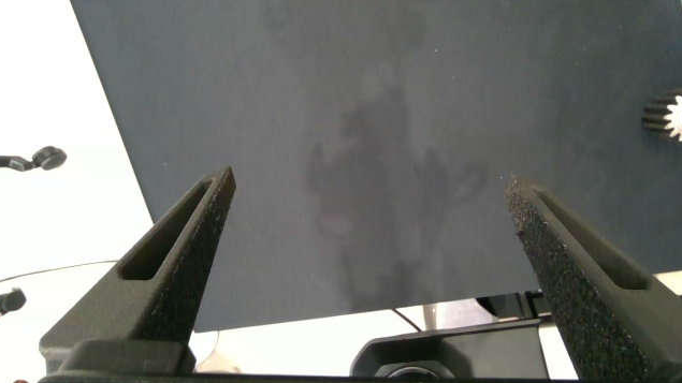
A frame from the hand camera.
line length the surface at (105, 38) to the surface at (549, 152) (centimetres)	43.7
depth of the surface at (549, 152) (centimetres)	32.5
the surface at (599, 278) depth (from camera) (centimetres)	8.0
